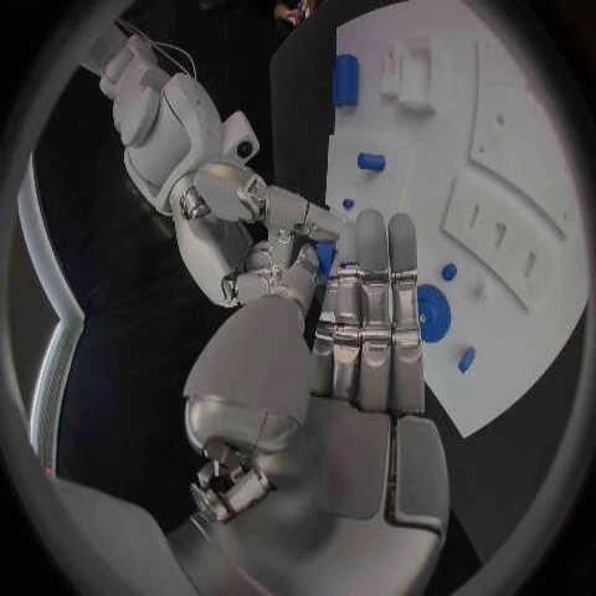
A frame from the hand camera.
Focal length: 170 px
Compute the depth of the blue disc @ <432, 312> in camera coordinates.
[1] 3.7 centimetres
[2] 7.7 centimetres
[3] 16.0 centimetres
3
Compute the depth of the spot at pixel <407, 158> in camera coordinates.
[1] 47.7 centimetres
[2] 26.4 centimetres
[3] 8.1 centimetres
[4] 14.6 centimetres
4
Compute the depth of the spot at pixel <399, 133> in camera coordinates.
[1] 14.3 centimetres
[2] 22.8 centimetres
1
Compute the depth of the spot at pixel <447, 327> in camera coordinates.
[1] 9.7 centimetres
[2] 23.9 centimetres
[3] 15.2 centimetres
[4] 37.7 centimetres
3
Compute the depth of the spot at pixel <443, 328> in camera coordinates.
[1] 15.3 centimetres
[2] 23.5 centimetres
1
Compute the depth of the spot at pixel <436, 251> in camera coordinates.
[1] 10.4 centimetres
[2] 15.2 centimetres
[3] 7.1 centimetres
2
